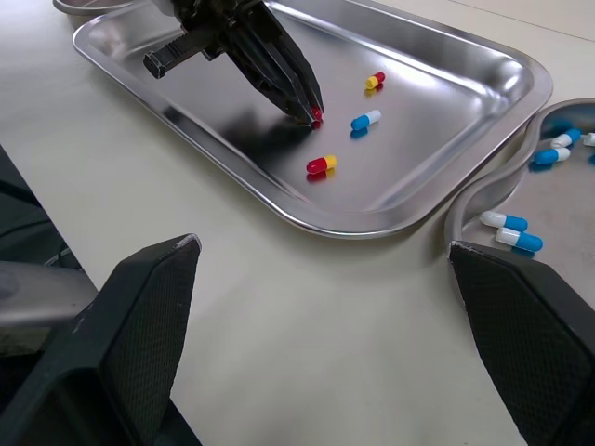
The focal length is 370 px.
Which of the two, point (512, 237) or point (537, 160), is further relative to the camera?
point (537, 160)

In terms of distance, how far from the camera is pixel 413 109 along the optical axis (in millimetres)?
251

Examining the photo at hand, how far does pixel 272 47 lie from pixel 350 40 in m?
0.133

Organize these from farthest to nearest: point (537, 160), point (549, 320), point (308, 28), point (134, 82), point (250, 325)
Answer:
point (308, 28)
point (134, 82)
point (537, 160)
point (250, 325)
point (549, 320)

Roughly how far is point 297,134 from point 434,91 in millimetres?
111

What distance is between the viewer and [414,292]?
0.530 ft

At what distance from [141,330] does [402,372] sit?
110mm

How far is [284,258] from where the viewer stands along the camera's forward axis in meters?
0.177

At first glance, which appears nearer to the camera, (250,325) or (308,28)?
(250,325)

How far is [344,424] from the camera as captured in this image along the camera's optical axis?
131mm

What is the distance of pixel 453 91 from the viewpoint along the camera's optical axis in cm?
26.2

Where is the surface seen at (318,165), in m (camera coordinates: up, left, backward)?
(0.034, -0.012, -0.206)

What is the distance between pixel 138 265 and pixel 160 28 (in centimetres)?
32.5

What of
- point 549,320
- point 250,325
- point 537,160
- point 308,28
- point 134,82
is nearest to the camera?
point 549,320

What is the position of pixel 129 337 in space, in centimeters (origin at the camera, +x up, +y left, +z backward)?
(-1.9, 2.8, -6.0)

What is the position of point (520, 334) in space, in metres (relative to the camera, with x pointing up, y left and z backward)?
(-0.022, -0.044, -0.072)

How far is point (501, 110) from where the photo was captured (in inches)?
9.56

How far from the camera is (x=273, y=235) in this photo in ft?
0.609

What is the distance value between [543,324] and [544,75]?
0.734ft

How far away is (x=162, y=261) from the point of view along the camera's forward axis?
0.076m

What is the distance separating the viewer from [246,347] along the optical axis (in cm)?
15.0
